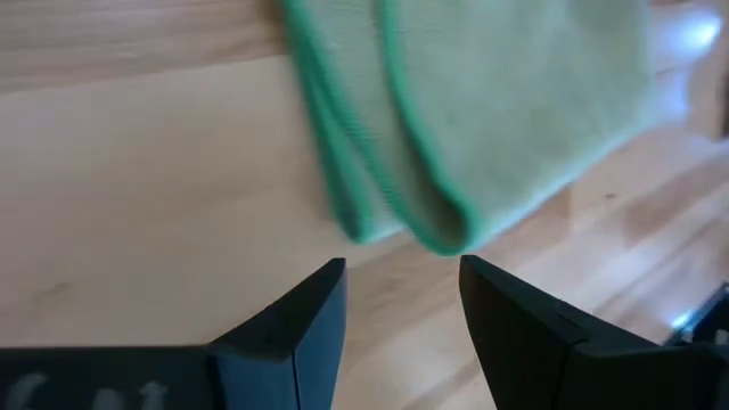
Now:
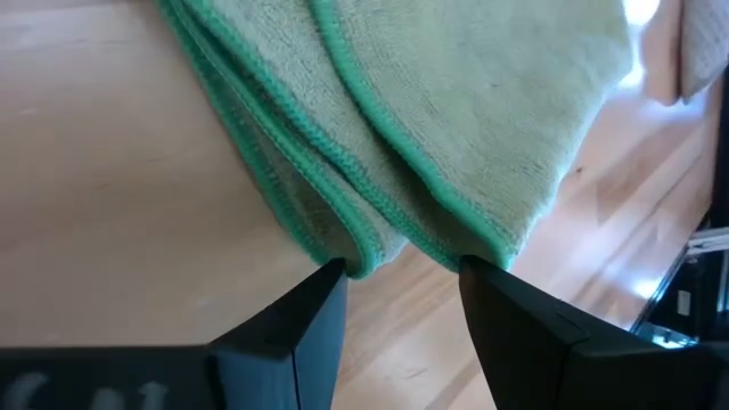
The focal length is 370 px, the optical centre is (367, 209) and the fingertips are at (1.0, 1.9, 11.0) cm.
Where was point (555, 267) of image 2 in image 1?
[579, 281]
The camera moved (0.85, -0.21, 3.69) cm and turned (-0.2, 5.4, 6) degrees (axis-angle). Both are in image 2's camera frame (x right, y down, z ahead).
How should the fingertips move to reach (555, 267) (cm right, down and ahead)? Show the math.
Same point in image 1: (579, 281)
Lens distortion: small
With the camera's turn undone = (579, 281) rotated by (0.2, -5.4, -6) degrees = (541, 257)
Disparity in x = 541 - 555 = -14 px
Pixels from centre = 541 - 367 = 174 px
Depth = (focal length × move right - pixels from centre × move ahead) / disparity = (370 × 0.85 - 174 × 3.69) / (-14) = (314.5 - 642.06) / (-14) = -327.56 / (-14) = 23.4 cm
Right of the camera = (x - centre x) × depth / focal length = (555 - 367) × 23.4 / 370 = 11.9 cm
Down from the camera = (y - centre y) × depth / focal length = (267 - 209) × 23.4 / 370 = 3.7 cm
From the fingertips = (right, down, depth) - fingertips = (11.9, 3.7, 23.4) - (1.0, 1.9, 11.0) = (10.9, 1.8, 12.4) cm
Would the fingertips close on that exact spot? no
